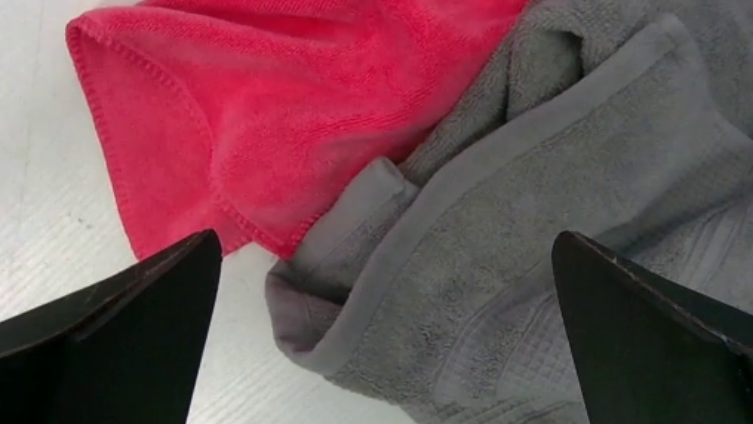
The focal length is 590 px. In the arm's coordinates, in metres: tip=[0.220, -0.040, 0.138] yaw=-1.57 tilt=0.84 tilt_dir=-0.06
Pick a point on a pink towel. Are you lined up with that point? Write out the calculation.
Pink towel: pixel (246, 92)
Where the gripper would land if lowered straight down: (373, 209)
Gap right in the image ≈ -0.054 m
Gap up in the image ≈ 0.050 m
Image right, in the arm's axes = (cos(yaw), sin(yaw)) = (cos(-1.57), sin(-1.57)) = (0.001, -1.000)
Image up, in the arm's axes = (-sin(yaw), cos(yaw)) = (1.000, 0.001)
Move = gap right · image right + gap up · image up = -0.054 · (0.001, -1.000) + 0.050 · (1.000, 0.001) = (0.050, 0.054) m
Target = tip + move = (0.220, -0.040) + (0.050, 0.054) = (0.270, 0.014) m
Length of the move = √(0.050² + 0.054²) = 0.074 m
Lined up (within 0.02 m)? 0.074 ≥ 0.02, so no
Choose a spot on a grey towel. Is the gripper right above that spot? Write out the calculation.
Grey towel: pixel (661, 114)
Where the gripper would land if lowered straight down: (373, 209)
Gap right in the image ≈ 0.104 m
Gap up in the image ≈ 0.038 m
Image right, in the arm's axes = (cos(yaw), sin(yaw)) = (cos(-1.57), sin(-1.57)) = (0.001, -1.000)
Image up, in the arm's axes = (-sin(yaw), cos(yaw)) = (1.000, 0.001)
Move = gap right · image right + gap up · image up = 0.104 · (0.001, -1.000) + 0.038 · (1.000, 0.001) = (0.038, -0.104) m
Target = tip + move = (0.220, -0.040) + (0.038, -0.104) = (0.258, -0.144) m
Length of the move = √(0.038² + (-0.104)²) = 0.111 m
Lined up (within 0.02 m)? 0.111 ≥ 0.02, so no
